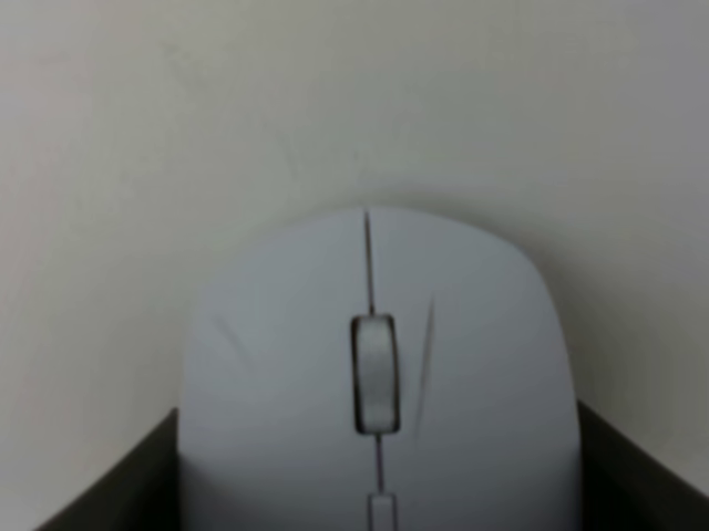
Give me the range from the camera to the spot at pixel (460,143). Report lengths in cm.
~11.3 centimetres.

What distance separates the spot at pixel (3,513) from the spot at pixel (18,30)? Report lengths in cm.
~9.2 centimetres.

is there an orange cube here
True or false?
False.

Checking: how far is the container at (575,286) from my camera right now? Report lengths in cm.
Container not found.

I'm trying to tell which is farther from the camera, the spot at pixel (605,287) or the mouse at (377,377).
The spot at pixel (605,287).

